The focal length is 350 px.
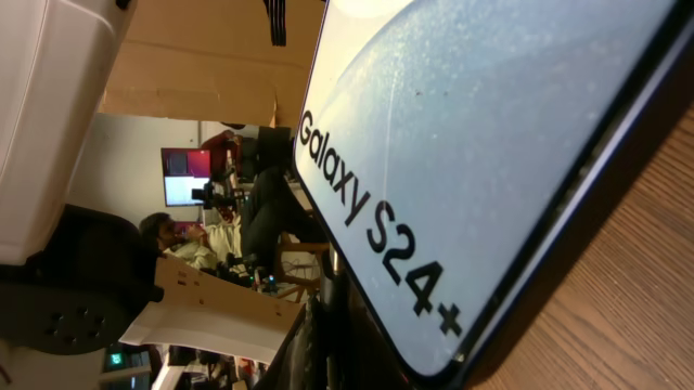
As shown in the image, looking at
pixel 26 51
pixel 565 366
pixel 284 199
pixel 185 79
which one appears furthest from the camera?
pixel 284 199

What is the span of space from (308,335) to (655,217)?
26.3cm

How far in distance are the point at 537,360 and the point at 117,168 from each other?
120.21 inches

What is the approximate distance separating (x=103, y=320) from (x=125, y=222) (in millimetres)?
87

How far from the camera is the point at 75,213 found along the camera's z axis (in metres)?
0.278

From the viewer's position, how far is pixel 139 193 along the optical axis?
266.5cm

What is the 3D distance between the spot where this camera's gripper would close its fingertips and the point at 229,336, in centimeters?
27.7

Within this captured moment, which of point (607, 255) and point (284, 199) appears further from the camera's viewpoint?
point (284, 199)

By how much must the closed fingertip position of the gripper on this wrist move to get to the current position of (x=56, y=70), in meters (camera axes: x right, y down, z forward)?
(-0.144, -0.097, 0.081)

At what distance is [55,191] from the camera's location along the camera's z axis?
0.689 feet

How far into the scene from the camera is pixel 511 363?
336mm

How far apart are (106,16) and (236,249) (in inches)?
74.44

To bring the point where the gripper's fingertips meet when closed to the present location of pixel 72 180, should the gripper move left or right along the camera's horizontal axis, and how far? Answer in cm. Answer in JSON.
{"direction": "left", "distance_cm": 17.2}

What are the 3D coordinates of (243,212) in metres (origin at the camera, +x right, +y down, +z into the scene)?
(-0.562, 0.109, 1.970)

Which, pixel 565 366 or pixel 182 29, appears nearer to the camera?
pixel 565 366

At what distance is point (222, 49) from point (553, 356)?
689mm

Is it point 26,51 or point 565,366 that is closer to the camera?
point 26,51

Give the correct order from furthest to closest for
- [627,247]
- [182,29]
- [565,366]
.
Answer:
[182,29]
[565,366]
[627,247]

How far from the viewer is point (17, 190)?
0.199m

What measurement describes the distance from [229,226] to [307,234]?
54.7 centimetres

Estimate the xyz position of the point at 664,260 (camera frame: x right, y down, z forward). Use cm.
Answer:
(20.7, 4.4, 22.6)

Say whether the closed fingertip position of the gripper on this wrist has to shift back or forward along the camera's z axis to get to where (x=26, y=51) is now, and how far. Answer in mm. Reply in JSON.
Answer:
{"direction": "forward", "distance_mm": 72}

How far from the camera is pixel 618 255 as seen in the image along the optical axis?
0.819 ft

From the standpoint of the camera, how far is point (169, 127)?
2760mm

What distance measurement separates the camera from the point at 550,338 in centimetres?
29.9

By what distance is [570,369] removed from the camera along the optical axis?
0.925 ft

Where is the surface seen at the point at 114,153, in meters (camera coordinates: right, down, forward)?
(-1.762, -0.308, 2.681)
